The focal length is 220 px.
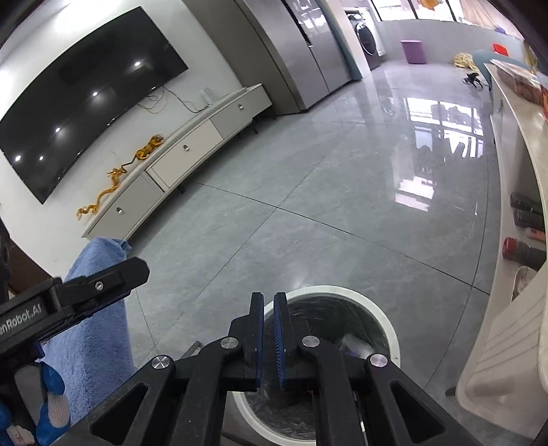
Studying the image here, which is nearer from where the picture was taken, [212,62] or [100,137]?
[100,137]

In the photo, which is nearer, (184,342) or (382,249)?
(382,249)

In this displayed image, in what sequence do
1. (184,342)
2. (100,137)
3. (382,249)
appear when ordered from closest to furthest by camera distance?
1. (382,249)
2. (184,342)
3. (100,137)

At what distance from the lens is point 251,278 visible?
0.749m

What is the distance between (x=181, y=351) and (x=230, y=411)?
30.4 cm

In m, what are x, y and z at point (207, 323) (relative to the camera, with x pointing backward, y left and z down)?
(-0.689, 0.235, 0.349)

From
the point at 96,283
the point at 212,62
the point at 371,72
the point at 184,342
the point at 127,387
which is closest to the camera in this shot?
the point at 127,387

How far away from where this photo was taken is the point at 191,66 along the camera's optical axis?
1.465 metres

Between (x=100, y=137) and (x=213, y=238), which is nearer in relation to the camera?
(x=213, y=238)

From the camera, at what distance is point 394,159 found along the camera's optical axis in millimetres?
855

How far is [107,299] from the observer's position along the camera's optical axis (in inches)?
3.55

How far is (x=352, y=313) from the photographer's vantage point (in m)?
0.304

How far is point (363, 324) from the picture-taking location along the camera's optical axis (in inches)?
11.63

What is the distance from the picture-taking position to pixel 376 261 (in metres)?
0.588

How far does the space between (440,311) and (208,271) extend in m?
0.840

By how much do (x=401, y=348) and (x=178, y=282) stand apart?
904mm

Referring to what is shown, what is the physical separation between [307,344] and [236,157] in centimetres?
165.3

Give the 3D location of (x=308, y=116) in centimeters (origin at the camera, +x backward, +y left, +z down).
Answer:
(-161.8, -28.0, -86.4)

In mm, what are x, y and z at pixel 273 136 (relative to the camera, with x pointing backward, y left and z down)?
(-1583, -1, -655)

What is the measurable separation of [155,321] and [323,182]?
3.180ft

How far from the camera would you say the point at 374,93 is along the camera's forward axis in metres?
1.527

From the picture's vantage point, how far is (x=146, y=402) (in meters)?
0.042

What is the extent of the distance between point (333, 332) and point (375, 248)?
0.333m
